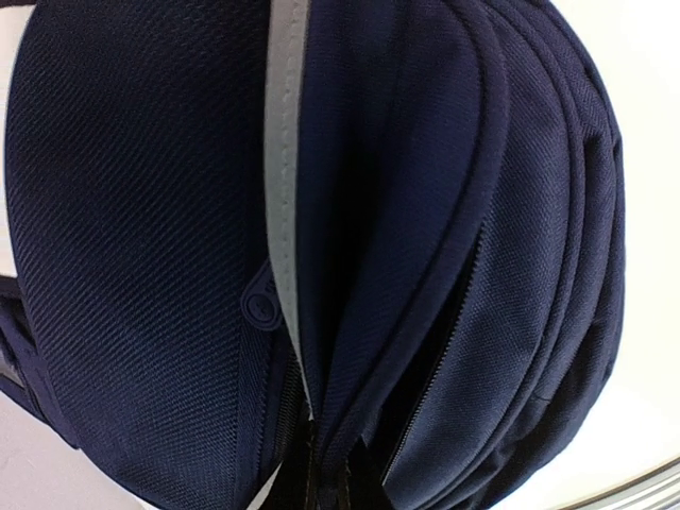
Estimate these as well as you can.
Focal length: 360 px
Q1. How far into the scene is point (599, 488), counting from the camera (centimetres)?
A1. 21.3 cm

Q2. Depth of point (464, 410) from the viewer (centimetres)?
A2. 10.9 cm

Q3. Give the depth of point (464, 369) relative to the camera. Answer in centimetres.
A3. 10.8 cm

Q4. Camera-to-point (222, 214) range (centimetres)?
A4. 9.7 cm

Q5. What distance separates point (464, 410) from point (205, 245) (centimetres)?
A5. 9.9 cm

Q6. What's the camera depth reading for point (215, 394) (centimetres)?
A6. 10.6 cm

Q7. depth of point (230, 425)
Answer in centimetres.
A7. 10.6 cm

